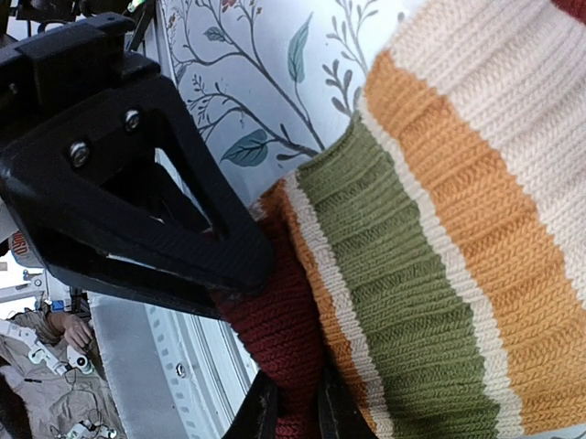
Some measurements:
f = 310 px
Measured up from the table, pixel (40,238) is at 7.9cm.
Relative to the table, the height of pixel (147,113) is 4.5cm.
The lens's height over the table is 7.6cm.
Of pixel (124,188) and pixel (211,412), pixel (124,188) is higher.
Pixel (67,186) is 7.0cm above the table.
